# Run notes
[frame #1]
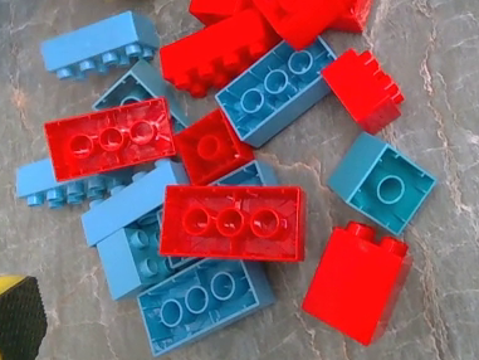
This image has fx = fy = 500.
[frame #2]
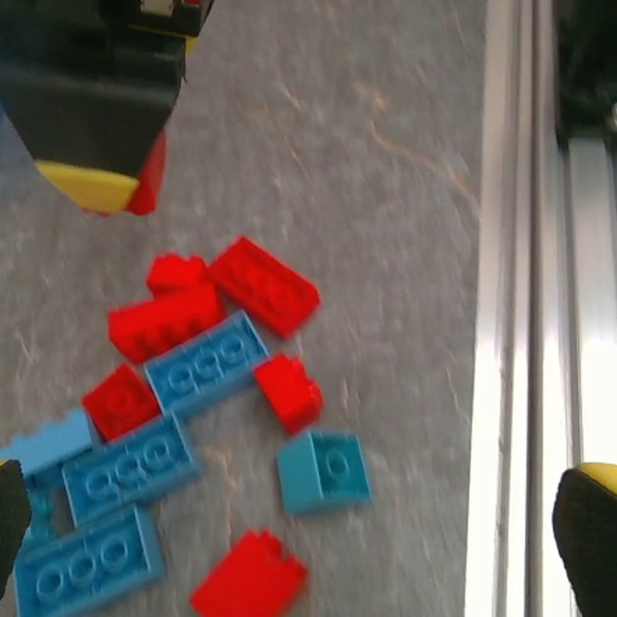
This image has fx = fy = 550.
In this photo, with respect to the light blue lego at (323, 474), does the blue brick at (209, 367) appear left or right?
left

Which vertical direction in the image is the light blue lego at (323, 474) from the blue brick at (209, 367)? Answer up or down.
down

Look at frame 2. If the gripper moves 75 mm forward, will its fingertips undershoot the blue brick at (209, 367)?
yes

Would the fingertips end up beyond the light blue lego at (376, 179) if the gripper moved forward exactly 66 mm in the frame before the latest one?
no

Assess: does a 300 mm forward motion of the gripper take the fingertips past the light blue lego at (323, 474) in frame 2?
yes

